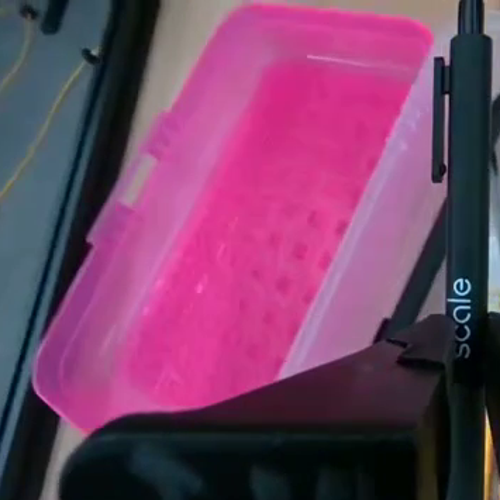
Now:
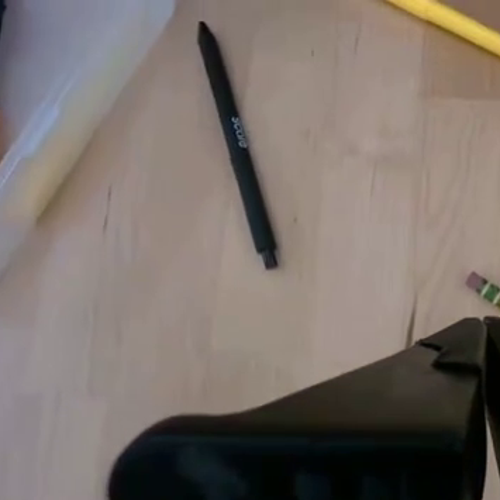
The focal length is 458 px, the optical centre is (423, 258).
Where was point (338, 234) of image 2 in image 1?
out of view
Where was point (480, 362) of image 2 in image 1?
on the gripper
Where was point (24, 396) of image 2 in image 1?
out of view
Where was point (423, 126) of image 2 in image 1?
out of view
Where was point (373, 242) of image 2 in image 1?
out of view
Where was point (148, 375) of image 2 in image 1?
out of view
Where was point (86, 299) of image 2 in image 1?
out of view
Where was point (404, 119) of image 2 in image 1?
out of view
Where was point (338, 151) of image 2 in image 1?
out of view
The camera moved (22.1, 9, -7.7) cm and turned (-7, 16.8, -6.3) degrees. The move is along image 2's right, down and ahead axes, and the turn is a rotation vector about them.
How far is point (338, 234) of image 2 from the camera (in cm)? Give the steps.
Same point in image 1: out of view, so can't triangulate
Depth by eye ≈ 22.8 cm
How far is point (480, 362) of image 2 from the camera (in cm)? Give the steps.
Same point in image 1: it moves with the camera, so can't triangulate
Depth by eye ≈ 7.7 cm
